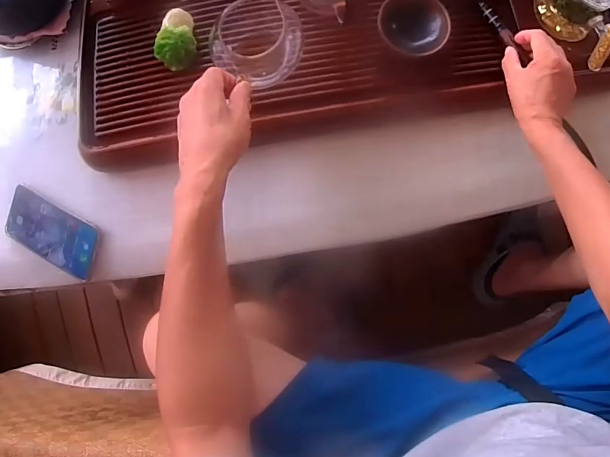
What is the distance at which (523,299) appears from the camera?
885 millimetres

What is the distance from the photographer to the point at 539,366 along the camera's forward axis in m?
0.515

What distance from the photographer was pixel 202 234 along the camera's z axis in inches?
13.97

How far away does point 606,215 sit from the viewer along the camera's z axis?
34.5 cm

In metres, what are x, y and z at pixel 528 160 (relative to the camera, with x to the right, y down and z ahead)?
(0.279, -0.080, 0.508)

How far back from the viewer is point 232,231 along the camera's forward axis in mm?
541

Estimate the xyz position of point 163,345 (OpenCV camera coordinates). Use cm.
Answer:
(-12.2, 10.1, 35.8)

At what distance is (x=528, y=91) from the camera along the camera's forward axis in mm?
423

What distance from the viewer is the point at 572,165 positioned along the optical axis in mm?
380

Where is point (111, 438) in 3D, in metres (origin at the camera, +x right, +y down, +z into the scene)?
(-0.327, 0.344, 0.618)

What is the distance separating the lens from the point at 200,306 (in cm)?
35.6

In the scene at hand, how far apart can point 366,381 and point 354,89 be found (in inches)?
13.75

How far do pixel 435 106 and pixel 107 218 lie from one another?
17.20 inches

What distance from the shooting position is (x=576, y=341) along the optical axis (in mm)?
528
